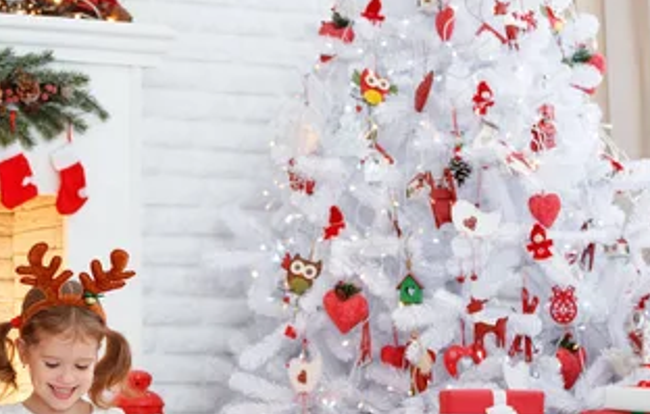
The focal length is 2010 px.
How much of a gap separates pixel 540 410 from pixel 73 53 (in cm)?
170

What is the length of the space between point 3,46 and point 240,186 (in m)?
0.96

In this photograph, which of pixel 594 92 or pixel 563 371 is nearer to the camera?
pixel 563 371

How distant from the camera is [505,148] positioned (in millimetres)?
5297

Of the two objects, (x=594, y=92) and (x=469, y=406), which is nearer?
(x=469, y=406)

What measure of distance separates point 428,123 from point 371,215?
44cm

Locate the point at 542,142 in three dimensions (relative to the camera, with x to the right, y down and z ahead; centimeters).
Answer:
(58, -17, 543)

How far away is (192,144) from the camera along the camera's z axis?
6183 mm

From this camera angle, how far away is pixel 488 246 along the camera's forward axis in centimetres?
530

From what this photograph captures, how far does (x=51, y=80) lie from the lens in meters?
5.62

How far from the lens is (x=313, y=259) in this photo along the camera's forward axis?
18.5ft

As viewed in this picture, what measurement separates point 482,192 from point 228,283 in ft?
3.51

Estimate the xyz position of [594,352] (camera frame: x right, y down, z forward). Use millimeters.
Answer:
(745, 403, 5574)

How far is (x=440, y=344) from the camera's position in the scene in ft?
17.4

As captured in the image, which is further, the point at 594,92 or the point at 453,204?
the point at 594,92

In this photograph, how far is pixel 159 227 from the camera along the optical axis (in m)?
6.09

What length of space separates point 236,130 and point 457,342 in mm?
1227

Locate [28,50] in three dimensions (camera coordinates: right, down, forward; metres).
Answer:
(-0.83, -0.44, 5.63)

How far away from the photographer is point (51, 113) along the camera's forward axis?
5647mm

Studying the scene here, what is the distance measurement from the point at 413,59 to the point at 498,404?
1109 millimetres

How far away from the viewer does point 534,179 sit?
5317mm
